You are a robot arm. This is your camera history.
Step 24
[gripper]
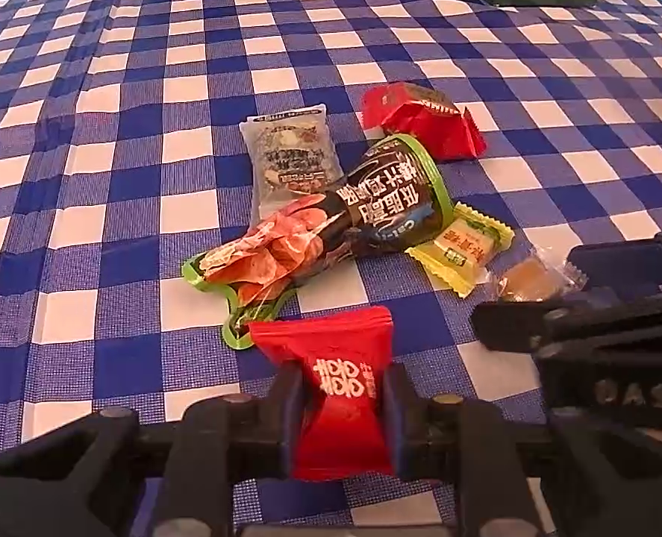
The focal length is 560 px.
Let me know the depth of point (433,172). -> About 233 millimeters
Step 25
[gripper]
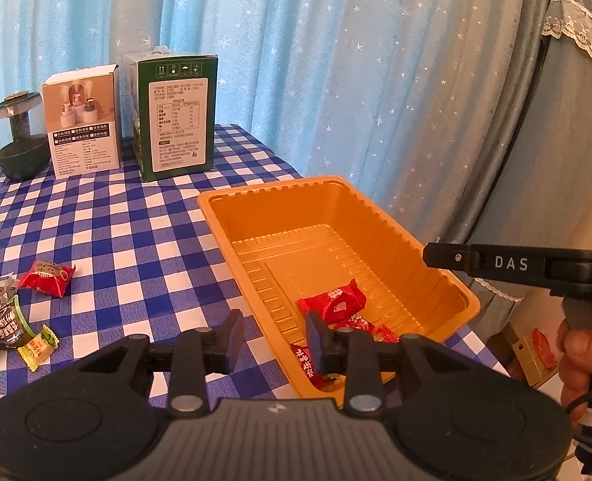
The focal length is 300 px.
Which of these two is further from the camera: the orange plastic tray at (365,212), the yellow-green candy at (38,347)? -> The orange plastic tray
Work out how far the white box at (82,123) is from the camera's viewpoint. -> About 397 millimeters
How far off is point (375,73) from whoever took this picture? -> About 756 millimeters
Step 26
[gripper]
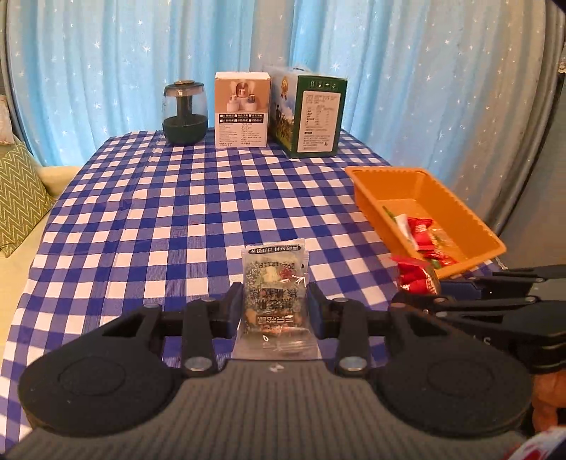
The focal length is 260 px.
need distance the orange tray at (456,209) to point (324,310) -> About 459 millimeters
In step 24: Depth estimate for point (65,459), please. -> About 82 millimeters
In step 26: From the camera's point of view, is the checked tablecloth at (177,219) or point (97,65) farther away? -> Point (97,65)
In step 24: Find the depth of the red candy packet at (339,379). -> About 146 millimeters
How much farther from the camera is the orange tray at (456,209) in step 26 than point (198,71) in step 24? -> 75 millimeters
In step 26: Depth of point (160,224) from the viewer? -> About 399 millimeters
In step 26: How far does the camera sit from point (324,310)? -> About 101 millimeters
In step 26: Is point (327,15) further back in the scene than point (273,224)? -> Yes
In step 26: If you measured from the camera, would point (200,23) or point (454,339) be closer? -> Point (454,339)
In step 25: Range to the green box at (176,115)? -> About 416 millimeters
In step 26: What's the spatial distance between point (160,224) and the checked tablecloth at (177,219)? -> About 29 millimeters
